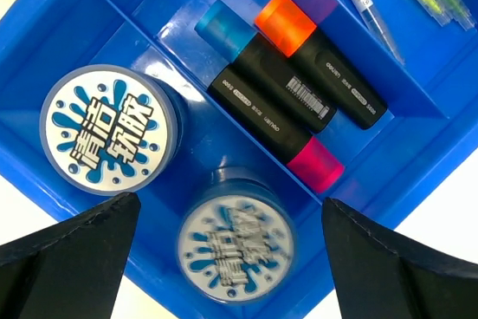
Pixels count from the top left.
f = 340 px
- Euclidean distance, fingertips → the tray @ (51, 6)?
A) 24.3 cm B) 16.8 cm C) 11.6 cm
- C
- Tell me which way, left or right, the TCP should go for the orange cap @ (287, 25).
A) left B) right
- B
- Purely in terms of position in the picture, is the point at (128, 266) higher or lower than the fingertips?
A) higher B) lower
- B
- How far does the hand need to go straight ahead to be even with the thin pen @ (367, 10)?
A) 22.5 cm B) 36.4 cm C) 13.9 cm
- C
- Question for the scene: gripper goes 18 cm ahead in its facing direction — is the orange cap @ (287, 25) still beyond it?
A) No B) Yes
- A
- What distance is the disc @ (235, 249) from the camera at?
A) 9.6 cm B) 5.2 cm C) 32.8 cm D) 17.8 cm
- D
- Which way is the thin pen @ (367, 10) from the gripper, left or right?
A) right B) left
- A
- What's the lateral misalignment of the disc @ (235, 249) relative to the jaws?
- 0.3 cm right
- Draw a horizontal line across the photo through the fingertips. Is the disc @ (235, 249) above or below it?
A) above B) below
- B
